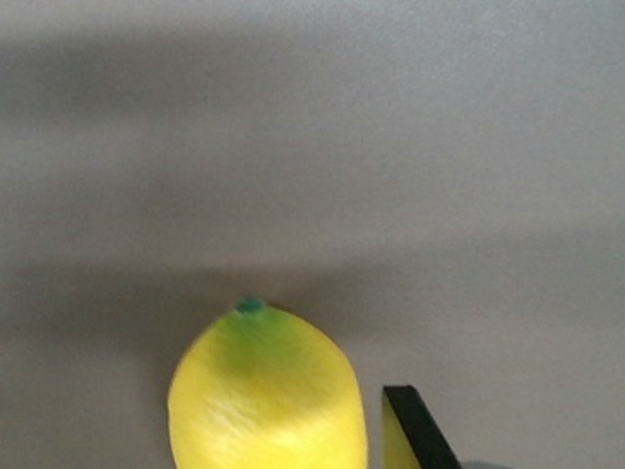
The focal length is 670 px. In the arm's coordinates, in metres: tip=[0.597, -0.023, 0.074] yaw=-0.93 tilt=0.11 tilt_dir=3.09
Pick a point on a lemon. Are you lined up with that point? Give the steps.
Lemon: at (264, 401)
Spot straight below the gripper: (198, 349)
Error right in the image ≈ 0.019 m
Error up in the image ≈ -0.008 m
Image right, in the arm's axes = (cos(yaw), sin(yaw)) = (cos(-0.93), sin(-0.93)) = (0.598, -0.802)
Image up, in the arm's axes = (-sin(yaw), cos(yaw)) = (0.802, 0.598)
Move = error right × image right + error up × image up = 0.019 × (0.598, -0.802) + (-0.008) × (0.802, 0.598) = (0.005, -0.020) m
New position = tip + move = (0.597, -0.023) + (0.005, -0.020) = (0.602, -0.043) m
Length of the move = √(0.005² + (-0.020)²) = 0.021 m
Lined up (within 0.02 m)? 0.021 ≥ 0.02, so no
